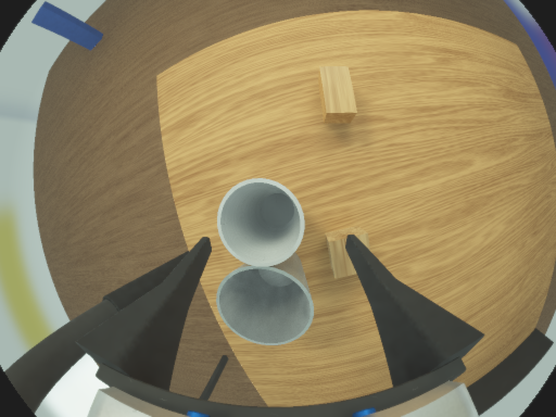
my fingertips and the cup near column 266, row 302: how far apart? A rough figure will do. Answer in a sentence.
The fingertips are 145 mm from the cup near column 266, row 302.
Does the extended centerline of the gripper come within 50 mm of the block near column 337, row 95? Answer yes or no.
no
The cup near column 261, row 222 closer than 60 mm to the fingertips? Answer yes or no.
no
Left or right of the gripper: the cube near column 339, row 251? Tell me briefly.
Going by the photo, right.
